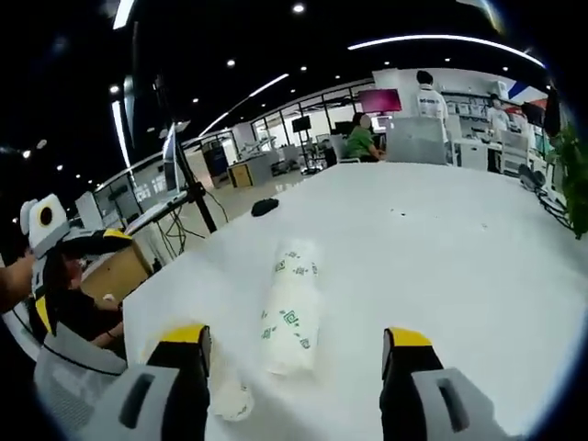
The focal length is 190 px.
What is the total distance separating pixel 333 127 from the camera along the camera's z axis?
475.4 cm

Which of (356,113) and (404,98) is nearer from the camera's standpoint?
(356,113)

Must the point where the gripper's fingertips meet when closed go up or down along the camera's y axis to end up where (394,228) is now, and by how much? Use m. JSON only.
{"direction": "up", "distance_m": 0.071}

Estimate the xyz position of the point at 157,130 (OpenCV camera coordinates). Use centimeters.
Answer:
(-361.1, -278.3, 354.5)

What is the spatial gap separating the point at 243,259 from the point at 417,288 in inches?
13.24

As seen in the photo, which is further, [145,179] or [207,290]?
[145,179]

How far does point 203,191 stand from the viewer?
2.369 ft

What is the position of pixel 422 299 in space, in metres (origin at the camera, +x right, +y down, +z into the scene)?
(0.165, 0.082, 0.203)

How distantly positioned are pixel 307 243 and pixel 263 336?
0.486 ft

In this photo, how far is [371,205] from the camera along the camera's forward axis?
0.480 m

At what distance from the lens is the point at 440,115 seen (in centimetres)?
123.7

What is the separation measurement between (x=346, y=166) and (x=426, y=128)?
75.6cm

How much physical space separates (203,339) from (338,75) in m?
5.509

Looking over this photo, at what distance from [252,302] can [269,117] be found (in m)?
6.023

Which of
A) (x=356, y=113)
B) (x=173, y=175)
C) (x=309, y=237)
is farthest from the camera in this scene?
(x=356, y=113)

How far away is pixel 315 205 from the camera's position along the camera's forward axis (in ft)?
1.876

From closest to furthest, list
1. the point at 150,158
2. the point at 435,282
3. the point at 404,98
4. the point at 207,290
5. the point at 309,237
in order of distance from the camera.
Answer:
1. the point at 435,282
2. the point at 207,290
3. the point at 309,237
4. the point at 404,98
5. the point at 150,158

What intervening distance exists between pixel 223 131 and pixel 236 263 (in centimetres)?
605.7

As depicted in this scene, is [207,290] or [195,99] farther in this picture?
[195,99]

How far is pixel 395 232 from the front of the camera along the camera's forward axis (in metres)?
0.345

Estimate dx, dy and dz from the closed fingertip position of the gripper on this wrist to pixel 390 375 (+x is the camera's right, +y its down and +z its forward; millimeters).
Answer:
(33, 9, -63)

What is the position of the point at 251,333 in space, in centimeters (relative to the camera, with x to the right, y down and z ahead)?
(-5.9, 13.0, 23.1)

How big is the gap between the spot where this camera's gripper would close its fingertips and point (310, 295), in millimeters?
69

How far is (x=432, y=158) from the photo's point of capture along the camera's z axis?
1.014m

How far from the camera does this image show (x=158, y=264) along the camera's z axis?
1722 mm

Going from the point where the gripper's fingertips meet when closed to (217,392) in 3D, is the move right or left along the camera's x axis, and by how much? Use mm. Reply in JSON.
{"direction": "left", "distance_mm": 102}

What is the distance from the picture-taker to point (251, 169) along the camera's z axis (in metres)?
4.603
